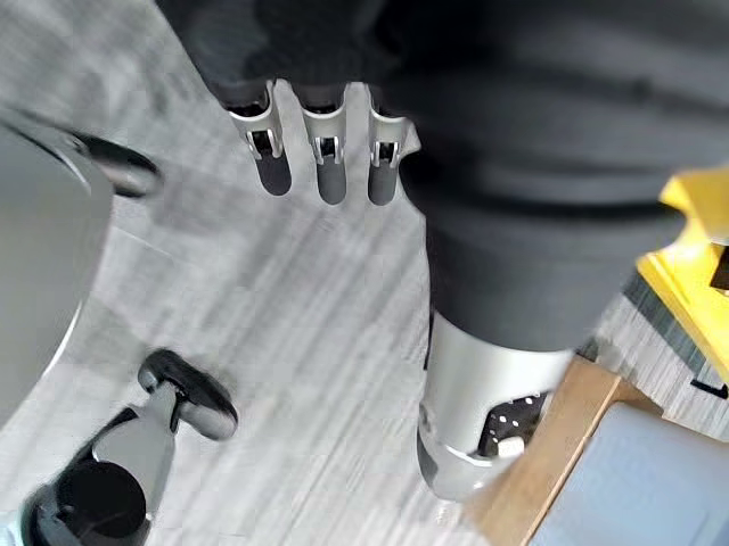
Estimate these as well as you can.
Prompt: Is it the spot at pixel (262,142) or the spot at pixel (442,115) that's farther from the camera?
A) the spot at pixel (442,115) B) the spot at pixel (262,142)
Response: B) the spot at pixel (262,142)

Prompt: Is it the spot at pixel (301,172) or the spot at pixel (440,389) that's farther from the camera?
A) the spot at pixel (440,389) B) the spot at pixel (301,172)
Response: B) the spot at pixel (301,172)

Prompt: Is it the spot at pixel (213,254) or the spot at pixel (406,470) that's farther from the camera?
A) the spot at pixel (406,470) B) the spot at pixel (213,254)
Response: A) the spot at pixel (406,470)

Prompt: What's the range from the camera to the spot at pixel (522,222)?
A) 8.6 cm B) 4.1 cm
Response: A) 8.6 cm

